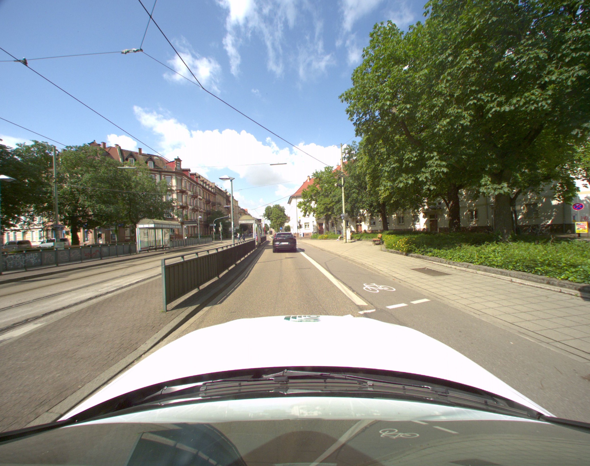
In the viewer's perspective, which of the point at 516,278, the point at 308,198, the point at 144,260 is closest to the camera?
the point at 516,278

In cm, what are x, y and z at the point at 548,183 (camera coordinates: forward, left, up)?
(2234, -2528, 479)

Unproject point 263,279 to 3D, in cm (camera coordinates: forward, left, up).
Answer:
(729, 118, -154)

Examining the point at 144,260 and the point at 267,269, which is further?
the point at 144,260

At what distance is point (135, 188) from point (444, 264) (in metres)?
35.7

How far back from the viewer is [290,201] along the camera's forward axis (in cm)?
6285

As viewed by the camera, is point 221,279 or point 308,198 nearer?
point 221,279

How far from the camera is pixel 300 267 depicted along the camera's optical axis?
951cm

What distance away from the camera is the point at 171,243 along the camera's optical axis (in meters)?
24.3

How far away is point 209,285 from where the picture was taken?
5.96 metres

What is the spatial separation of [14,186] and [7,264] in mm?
13171

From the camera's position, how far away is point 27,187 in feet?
54.5

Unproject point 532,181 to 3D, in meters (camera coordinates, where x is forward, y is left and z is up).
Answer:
(20.61, -21.80, 4.65)

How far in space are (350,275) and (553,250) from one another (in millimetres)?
6156

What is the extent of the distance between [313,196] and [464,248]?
153 ft

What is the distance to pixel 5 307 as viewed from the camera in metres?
4.93

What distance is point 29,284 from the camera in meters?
7.49

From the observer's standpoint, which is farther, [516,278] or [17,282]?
[17,282]

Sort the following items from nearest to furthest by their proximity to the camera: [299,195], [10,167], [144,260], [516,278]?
1. [516,278]
2. [144,260]
3. [10,167]
4. [299,195]

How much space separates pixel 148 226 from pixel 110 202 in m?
13.7

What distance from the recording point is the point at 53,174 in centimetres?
2317

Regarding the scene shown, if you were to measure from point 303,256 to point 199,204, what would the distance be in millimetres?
58031

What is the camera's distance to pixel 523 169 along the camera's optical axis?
7.57 m
